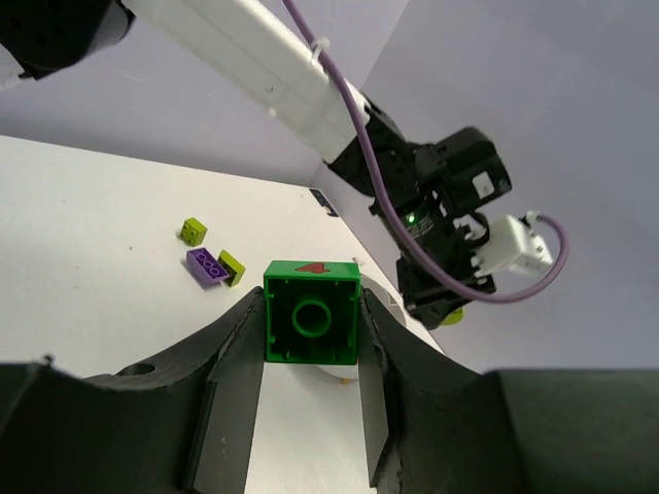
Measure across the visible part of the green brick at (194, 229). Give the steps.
Physical size ≈ 4.0 cm
Opposite edges: (187, 244), (198, 222)
Apparent size = √((198 − 187)² + (244 − 222)²) = 25 px
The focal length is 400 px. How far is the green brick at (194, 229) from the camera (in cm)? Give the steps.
Depth = focal length × physical size ÷ apparent size = 400 × 4.0 ÷ 25 = 64.0 cm
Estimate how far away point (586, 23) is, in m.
0.579
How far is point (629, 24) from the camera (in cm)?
53.8
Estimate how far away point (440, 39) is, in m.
0.770
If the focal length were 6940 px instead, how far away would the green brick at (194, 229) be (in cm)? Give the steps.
Depth = focal length × physical size ÷ apparent size = 6940 × 4.0 ÷ 25 = 1110.4 cm
